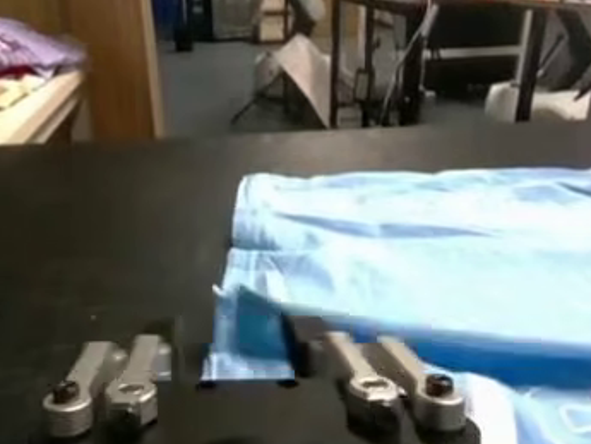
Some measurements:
Operator: What is the true 3D distance from the spot at <398, 261> to the T-shirt near <489, 263>?
Robot: 5.1 cm or so.
Operator: How far are the spot at <0, 12> and the spot at <578, 81> from each other?
Robot: 270.6 cm or so.
Operator: Length of the straight line joining the spot at <478, 33> and the spot at <202, 273>?
Robot: Looks like 387.2 cm.
Operator: Looking at this photo, what's the depth of the T-shirt near <489, 263>?
Robot: About 34.7 cm from the camera.
Operator: distance from camera to the spot at <578, 81>?
Robot: It's roughly 294.8 cm from the lens.
Operator: how far away is the spot at <403, 74> from the camera in this shot
Robot: The spot at <403, 74> sits about 223.4 cm away.
